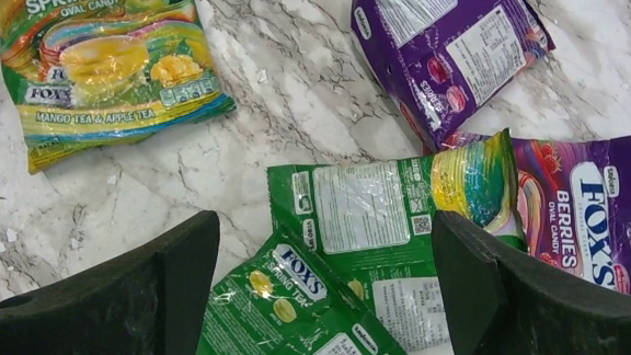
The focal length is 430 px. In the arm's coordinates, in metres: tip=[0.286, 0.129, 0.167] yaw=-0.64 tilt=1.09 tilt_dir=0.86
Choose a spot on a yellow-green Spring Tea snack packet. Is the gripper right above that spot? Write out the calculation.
Yellow-green Spring Tea snack packet: pixel (107, 64)
Where the gripper would land: (299, 235)
Error right in the image ≈ -0.123 m
Error up in the image ≈ 0.105 m
Image right, in the arm's axes = (cos(yaw), sin(yaw)) = (cos(-0.64), sin(-0.64)) = (0.802, -0.597)
Image up, in the arm's axes = (-sin(yaw), cos(yaw)) = (0.597, 0.802)
Move = error right * image right + error up * image up = -0.123 * (0.802, -0.597) + 0.105 * (0.597, 0.802) = (-0.036, 0.158) m
New position = tip + move = (0.286, 0.129) + (-0.036, 0.158) = (0.250, 0.287) m
Distance to move = sqrt((-0.036)^2 + 0.158^2) = 0.162 m
Lined up (within 0.02 m)? 0.162 >= 0.02, so no
